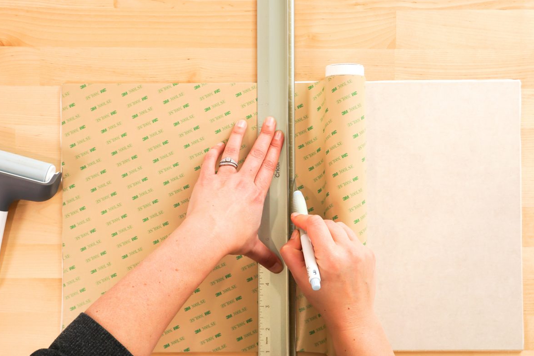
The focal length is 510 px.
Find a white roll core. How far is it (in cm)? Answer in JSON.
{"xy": [344, 69], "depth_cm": 55.3}
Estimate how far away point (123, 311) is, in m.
0.46
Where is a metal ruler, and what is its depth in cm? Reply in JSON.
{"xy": [284, 170], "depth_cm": 57.7}
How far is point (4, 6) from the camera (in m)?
0.61
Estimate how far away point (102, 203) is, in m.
0.60
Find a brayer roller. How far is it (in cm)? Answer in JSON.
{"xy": [1, 196], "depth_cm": 57.7}
